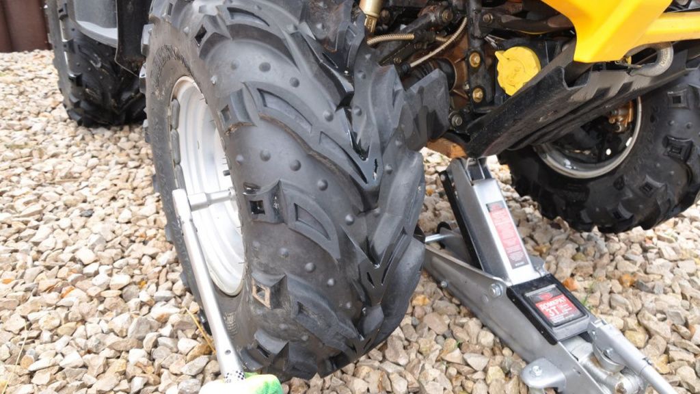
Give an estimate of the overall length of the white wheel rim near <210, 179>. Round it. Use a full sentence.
The real-world length of the white wheel rim near <210, 179> comes to approximately 33cm.
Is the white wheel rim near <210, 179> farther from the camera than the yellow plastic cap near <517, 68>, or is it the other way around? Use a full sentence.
For the white wheel rim near <210, 179> versus the yellow plastic cap near <517, 68>, the deeper object is the white wheel rim.
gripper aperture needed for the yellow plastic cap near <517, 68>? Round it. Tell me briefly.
Measured across, the yellow plastic cap near <517, 68> comes to 6cm.
